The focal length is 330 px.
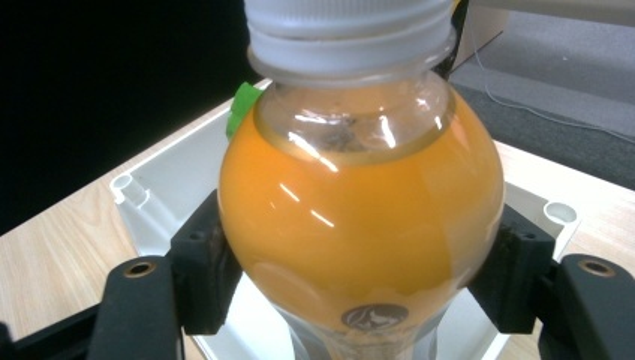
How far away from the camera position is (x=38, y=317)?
0.957 ft

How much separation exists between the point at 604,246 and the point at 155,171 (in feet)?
1.247

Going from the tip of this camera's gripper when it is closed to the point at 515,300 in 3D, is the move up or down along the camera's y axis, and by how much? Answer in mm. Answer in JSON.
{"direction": "down", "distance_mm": 20}

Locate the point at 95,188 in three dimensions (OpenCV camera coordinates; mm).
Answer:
(-276, 10, 403)

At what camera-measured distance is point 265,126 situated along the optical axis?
6.6 centimetres

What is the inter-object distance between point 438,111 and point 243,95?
17.8 cm

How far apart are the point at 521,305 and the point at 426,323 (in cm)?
2.3

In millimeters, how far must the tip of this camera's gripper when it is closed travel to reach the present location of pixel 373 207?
56

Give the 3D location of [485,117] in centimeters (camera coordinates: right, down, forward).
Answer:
(71.4, -26.4, 136.9)

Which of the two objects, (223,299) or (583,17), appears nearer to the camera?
(223,299)

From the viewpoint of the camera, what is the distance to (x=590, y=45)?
5.296 feet

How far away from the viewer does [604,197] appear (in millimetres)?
285

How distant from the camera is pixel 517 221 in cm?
7.5

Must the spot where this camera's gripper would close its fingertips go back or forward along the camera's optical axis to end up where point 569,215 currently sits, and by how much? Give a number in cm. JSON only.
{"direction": "forward", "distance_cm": 7.8}

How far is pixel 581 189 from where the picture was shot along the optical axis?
0.965 feet

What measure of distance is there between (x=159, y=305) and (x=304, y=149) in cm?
3.7

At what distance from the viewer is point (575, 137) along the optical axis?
122.3cm

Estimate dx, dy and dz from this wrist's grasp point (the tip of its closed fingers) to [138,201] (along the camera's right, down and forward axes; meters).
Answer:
(-0.163, 0.012, 0.168)

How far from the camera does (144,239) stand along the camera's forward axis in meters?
0.286

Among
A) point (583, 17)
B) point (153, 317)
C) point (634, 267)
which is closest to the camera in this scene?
point (153, 317)

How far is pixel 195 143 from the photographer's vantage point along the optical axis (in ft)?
1.022

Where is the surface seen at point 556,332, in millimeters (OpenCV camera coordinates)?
(48, 30, 64)

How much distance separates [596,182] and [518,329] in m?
0.310

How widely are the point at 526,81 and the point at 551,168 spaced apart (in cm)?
144.9

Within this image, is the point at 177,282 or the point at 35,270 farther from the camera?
the point at 35,270

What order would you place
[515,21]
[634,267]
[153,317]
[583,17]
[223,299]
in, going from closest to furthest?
[153,317] < [223,299] < [634,267] < [583,17] < [515,21]

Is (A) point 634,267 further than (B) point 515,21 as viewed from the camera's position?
No
